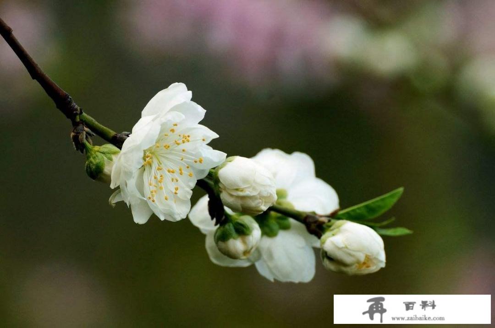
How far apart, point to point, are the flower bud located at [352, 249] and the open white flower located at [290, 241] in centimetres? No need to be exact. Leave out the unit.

3

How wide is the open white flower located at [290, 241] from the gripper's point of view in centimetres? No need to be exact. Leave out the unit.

4

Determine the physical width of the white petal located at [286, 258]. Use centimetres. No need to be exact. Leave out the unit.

2

